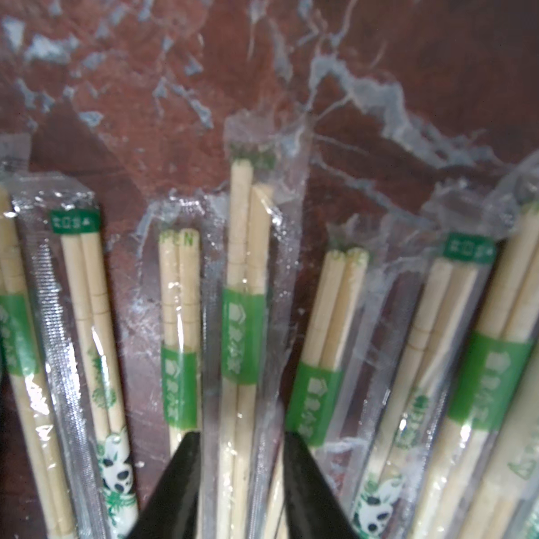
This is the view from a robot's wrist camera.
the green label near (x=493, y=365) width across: 0.6 inches
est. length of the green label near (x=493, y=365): 1.0 inches
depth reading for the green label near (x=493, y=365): 3.2 inches
